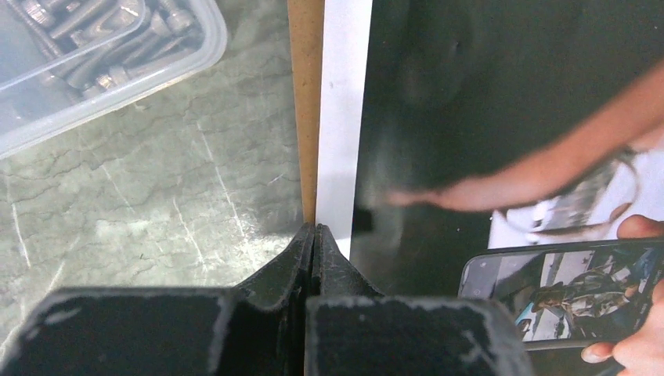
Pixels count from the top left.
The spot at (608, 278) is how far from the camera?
Around 17.6 cm
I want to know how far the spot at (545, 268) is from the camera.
Around 17.1 cm
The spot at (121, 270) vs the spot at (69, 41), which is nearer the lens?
The spot at (69, 41)
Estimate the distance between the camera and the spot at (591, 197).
Around 15.7 cm
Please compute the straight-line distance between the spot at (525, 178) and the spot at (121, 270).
Around 19.0 cm
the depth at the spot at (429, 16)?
Around 12.1 cm
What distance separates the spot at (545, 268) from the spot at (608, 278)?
Around 3.7 cm
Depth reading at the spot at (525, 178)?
Around 15.1 cm
